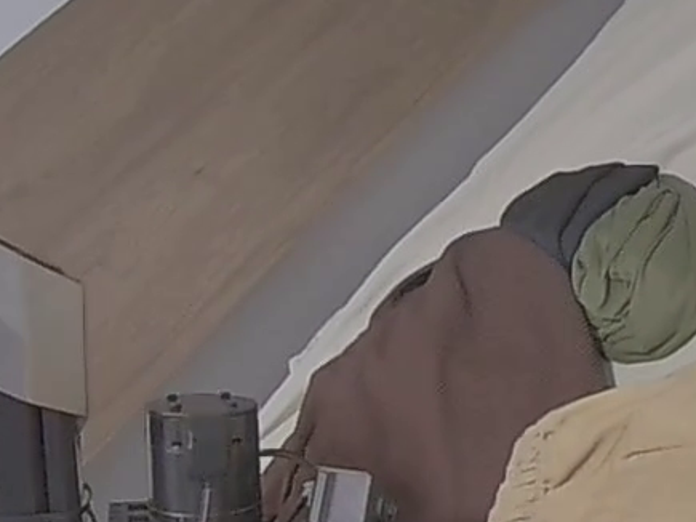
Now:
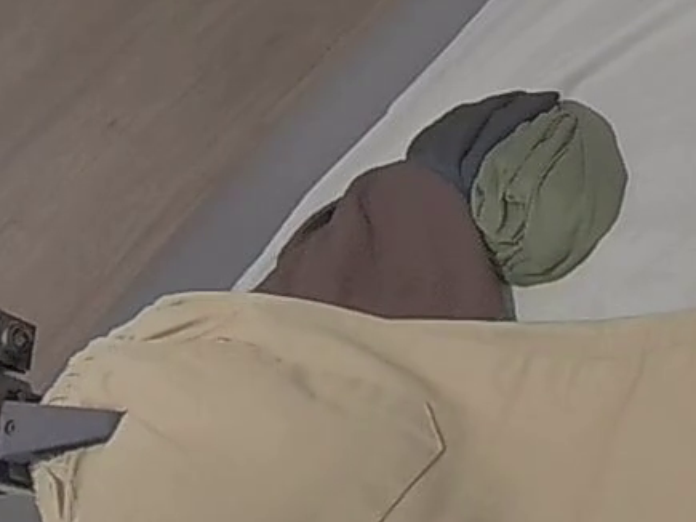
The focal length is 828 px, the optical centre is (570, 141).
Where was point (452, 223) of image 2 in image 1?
[551, 295]
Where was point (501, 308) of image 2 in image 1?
[601, 381]
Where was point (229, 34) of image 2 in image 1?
[318, 86]
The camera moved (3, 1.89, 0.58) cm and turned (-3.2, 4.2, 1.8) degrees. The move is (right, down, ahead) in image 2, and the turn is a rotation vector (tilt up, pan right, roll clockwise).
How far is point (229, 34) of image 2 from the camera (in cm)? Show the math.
Match in image 1: (318, 86)
Lens distortion: too large to triangulate
Estimated depth: about 98.2 cm
